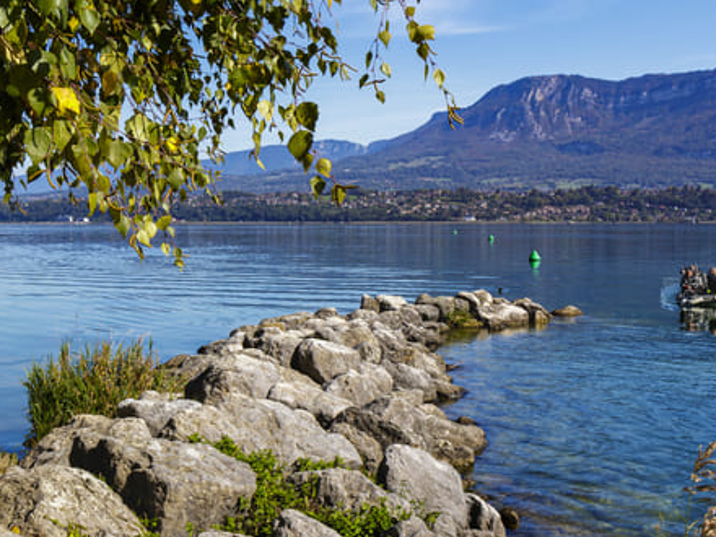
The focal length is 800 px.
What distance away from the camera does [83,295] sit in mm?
53679

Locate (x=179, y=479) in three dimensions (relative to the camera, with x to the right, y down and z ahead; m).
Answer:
(-2.13, 2.51, 9.39)

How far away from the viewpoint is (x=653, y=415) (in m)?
22.5

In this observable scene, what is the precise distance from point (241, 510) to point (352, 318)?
25.3 meters

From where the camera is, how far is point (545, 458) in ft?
60.0

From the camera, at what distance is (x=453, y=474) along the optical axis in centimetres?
1344

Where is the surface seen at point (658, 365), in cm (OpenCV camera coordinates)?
(1123, 366, 3060)

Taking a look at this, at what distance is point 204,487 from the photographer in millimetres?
9502

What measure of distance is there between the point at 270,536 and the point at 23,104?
7278mm

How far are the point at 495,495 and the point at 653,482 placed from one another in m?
3.43

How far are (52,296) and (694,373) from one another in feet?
130

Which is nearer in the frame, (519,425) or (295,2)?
(295,2)

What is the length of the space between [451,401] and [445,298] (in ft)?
65.3

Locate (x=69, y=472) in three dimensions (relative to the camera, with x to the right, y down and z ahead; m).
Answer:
(-3.23, 2.29, 8.76)

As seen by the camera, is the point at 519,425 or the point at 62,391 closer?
the point at 62,391

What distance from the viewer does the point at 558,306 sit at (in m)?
51.6

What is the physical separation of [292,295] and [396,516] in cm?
4475

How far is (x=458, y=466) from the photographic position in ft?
57.0

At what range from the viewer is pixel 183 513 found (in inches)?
363

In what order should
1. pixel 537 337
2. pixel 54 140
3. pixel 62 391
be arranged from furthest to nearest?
pixel 537 337 → pixel 62 391 → pixel 54 140

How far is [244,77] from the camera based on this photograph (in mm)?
4208

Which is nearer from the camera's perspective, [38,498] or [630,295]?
[38,498]

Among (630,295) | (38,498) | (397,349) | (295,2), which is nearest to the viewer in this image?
(295,2)
